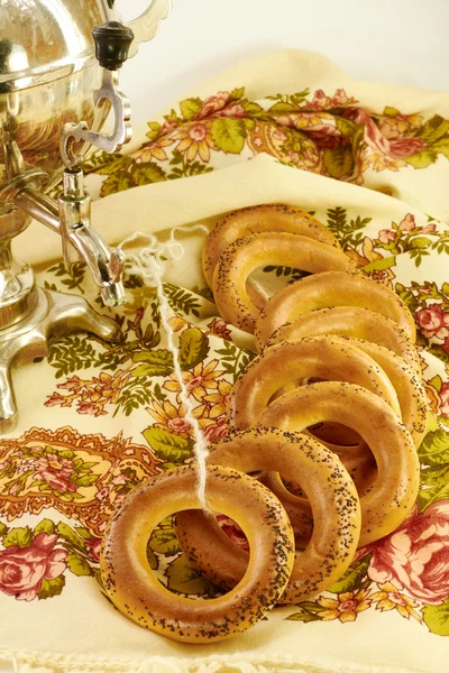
- How wide is the stack of bagel where the fingers would close on it, in millimeters? Format: JSON
- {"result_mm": 89}
- How wide is the samovar spout from the gripper's point of view, in millimeters? Format: JSON
- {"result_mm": 17}
- how far away is the stack of bagel at (x=291, y=433) from the samovar tap handle at (x=110, y=91)
Report lengths in millimeters. Format: JSON
- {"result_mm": 177}
- How long does the samovar tap handle at (x=110, y=91) measure from end to end, in millimeters? Format: JSON
- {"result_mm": 69}
- What depth does the camera see the samovar spout at, in millimeters? Format: JSON
- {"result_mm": 675}
